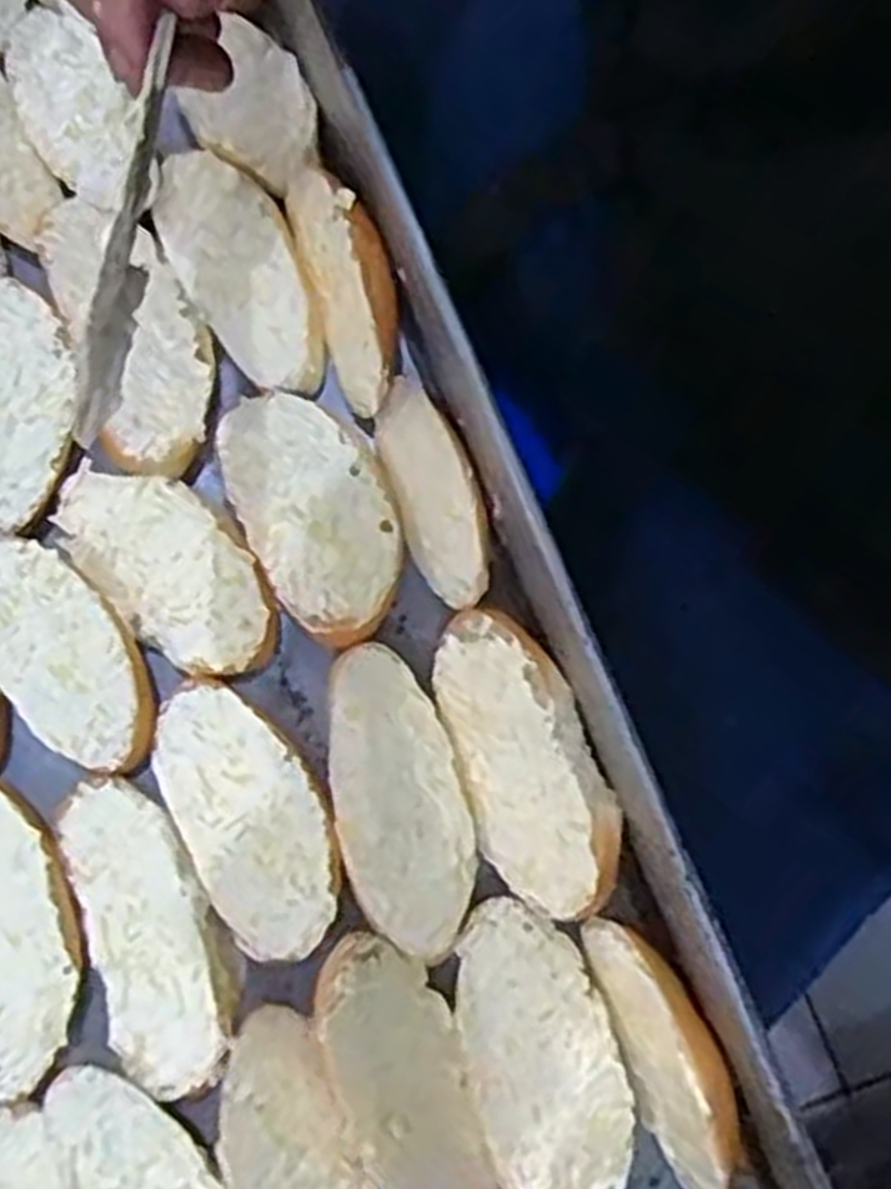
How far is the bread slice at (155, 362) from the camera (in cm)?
38.8
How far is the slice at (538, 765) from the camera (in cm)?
35.1
